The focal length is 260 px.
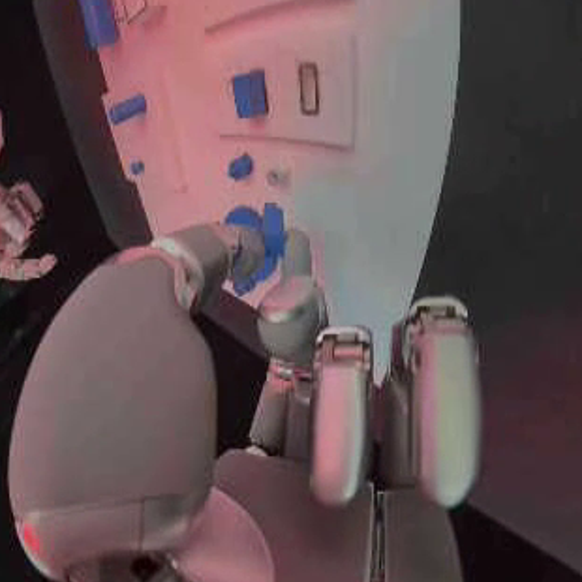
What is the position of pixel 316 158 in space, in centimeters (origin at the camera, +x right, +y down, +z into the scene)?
(1.9, -7.0, 16.2)

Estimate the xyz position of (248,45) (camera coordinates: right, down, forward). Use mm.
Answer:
(-21, -128, 137)

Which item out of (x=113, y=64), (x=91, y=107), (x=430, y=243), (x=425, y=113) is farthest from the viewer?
(x=91, y=107)

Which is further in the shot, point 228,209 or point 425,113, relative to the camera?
point 228,209

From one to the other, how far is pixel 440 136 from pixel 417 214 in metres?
0.040

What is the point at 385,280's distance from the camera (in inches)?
7.13

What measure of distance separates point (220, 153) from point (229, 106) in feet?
0.145

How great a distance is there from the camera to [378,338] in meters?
0.212

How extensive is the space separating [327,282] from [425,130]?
0.121 m

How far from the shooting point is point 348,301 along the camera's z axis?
0.211m

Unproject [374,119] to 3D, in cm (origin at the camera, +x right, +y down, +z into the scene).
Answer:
(4.9, -7.6, 13.0)

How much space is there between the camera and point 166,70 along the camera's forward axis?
0.180 meters

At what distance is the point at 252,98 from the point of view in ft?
0.461

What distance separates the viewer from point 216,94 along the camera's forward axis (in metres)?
0.169

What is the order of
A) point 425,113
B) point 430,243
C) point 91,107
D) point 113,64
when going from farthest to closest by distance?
point 91,107 > point 113,64 > point 430,243 > point 425,113

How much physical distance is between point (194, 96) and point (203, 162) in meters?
0.053

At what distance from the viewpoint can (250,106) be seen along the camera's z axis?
14.2cm

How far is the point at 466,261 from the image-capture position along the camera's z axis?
5.54 inches

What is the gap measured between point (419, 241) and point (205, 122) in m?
0.181

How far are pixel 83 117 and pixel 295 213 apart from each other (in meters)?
0.449

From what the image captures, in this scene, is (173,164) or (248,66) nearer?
(248,66)

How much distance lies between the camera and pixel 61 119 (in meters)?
0.380

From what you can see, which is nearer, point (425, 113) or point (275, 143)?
point (425, 113)
